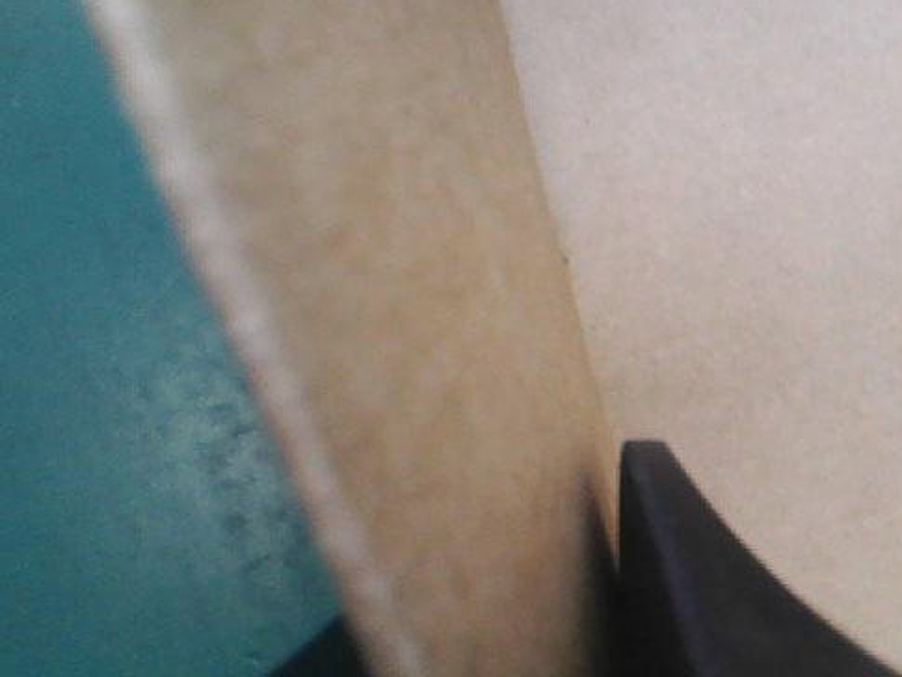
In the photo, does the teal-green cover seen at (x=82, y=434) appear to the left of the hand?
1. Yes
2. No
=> 1
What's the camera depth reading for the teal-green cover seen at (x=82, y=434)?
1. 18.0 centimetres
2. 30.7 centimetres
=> 1
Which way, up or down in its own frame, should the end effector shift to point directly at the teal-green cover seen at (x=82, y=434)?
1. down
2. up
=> 1
